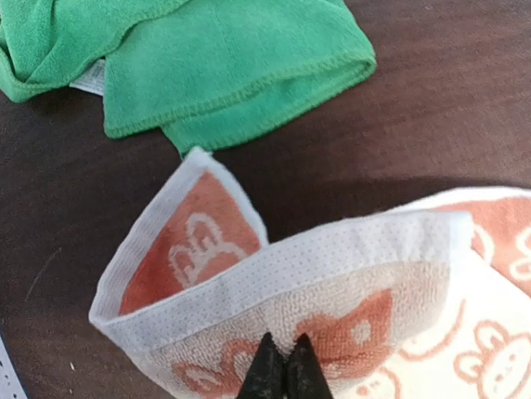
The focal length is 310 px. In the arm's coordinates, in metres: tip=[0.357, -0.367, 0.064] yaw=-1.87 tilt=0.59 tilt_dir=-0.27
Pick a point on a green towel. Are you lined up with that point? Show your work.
Green towel: at (221, 46)
Spot straight below the gripper: (287, 310)
Error right in the picture ≈ -0.034 m
Error up in the picture ≈ 0.135 m
Picture right, in the arm's axes = (cos(yaw), sin(yaw)) = (cos(-1.87), sin(-1.87)) = (-0.295, -0.956)
Picture up, in the arm's axes = (-sin(yaw), cos(yaw)) = (0.956, -0.295)
Move = error right · picture right + error up · picture up = -0.034 · (-0.295, -0.956) + 0.135 · (0.956, -0.295) = (0.139, -0.007) m
Goal = tip + move = (0.357, -0.367) + (0.139, -0.007) = (0.496, -0.374) m
Length of the move = √(0.139² + (-0.007)²) = 0.139 m
Lined up (within 0.02 m)? 0.139 ≥ 0.02, so no
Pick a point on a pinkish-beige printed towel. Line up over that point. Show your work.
Pinkish-beige printed towel: at (309, 278)
Spot straight below the gripper: (287, 310)
Error right in the picture ≈ 0.008 m
Error up in the picture ≈ 0.024 m
Picture right, in the arm's axes = (cos(yaw), sin(yaw)) = (cos(-1.87), sin(-1.87)) = (-0.295, -0.956)
Picture up, in the arm's axes = (-sin(yaw), cos(yaw)) = (0.956, -0.295)
Move = error right · picture right + error up · picture up = 0.008 · (-0.295, -0.956) + 0.024 · (0.956, -0.295) = (0.021, -0.015) m
Goal = tip + move = (0.357, -0.367) + (0.021, -0.015) = (0.378, -0.382) m
Length of the move = √(0.021² + (-0.015)²) = 0.026 m
Lined up already (within 0.02 m)? 0.026 ≥ 0.02, so no
